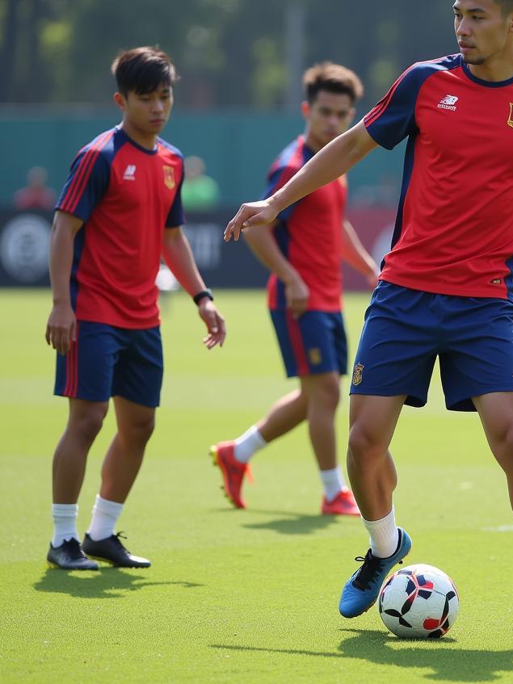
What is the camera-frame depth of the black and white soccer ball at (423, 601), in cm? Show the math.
Edges: (377, 601), (459, 601)
Actual size across the view ≈ 30.0 cm
Apparent size = 459 - 377 = 82 px
Focal length ≈ 3330 px
Depth = focal length * actual size / apparent size = 3330 * 30.0 / 82 = 1218.3 cm
